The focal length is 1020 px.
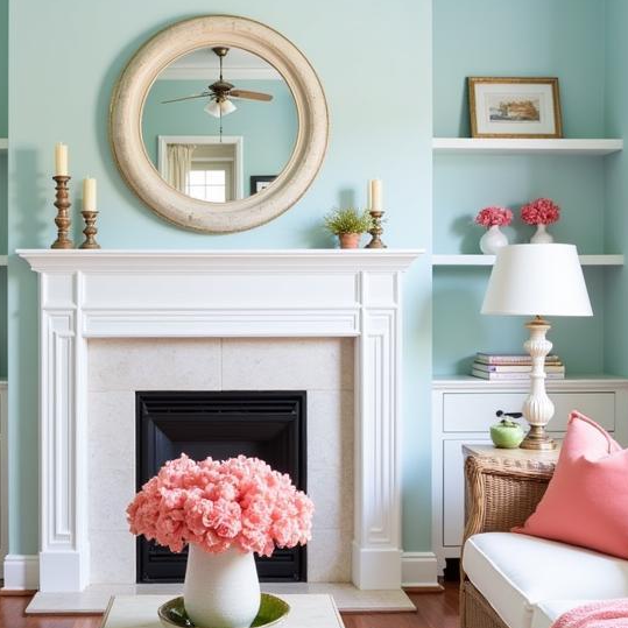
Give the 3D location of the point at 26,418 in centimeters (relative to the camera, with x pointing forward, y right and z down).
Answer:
(414, -120, 44)

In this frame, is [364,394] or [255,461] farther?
[364,394]

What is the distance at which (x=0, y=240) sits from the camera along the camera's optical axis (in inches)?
174

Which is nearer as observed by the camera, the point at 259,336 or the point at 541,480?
the point at 541,480

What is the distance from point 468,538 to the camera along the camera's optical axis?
320cm

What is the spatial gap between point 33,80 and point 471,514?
2454 millimetres

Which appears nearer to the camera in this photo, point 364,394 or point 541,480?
point 541,480

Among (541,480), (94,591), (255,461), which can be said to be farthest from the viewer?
(94,591)

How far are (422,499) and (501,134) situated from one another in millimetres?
1653

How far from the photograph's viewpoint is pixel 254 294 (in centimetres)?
416

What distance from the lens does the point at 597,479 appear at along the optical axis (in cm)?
293

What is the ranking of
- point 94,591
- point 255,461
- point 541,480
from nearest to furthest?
point 255,461
point 541,480
point 94,591

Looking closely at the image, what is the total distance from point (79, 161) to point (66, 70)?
1.23 feet

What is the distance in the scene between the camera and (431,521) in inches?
171

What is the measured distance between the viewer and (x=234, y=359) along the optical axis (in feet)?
13.9

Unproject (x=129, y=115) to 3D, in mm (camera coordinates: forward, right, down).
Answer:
(4127, -752, -807)

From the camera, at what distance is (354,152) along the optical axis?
4.29 m

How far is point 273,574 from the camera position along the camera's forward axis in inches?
168

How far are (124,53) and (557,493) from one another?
2462 millimetres

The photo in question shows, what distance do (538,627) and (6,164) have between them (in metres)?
3.07

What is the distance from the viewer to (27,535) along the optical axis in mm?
4158

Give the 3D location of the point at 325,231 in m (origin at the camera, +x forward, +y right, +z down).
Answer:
(4.29, 0.04, -0.34)

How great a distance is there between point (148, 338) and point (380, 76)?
1449 mm
